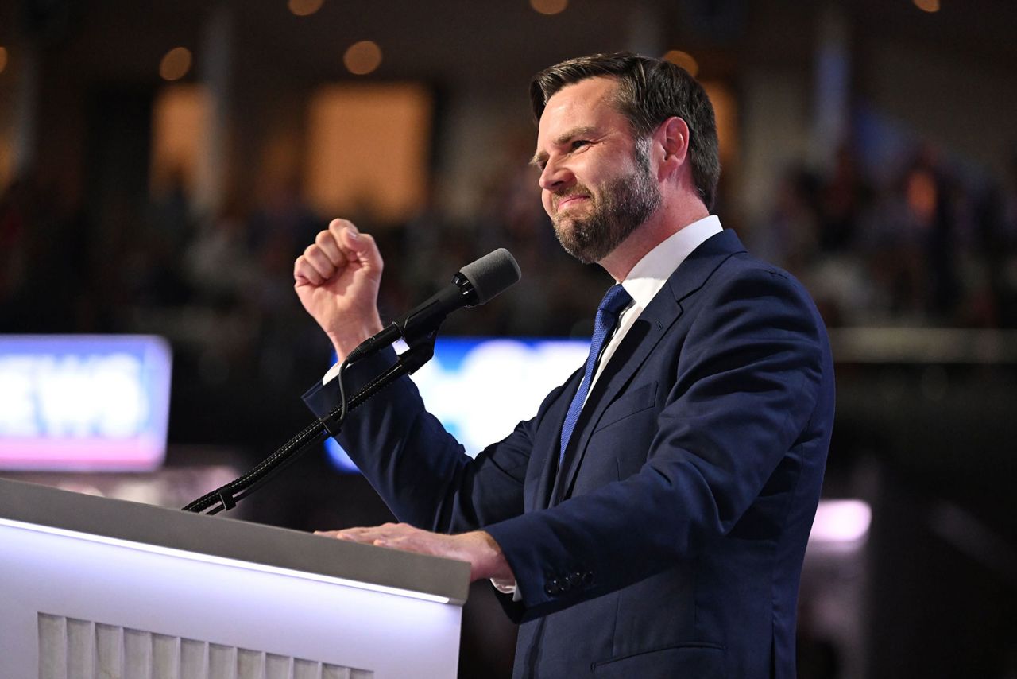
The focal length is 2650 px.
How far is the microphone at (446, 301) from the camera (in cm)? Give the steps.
Opposite edges: (342, 364), (519, 268)
Real span parallel to the image plane ≈ 24.1 cm
Span in the image = √((519 - 342)² + (364 - 268)²) = 201 px
Distance from the camera = focal length × real span / span in the image = 2650 × 24.1 / 201 = 317.7 cm
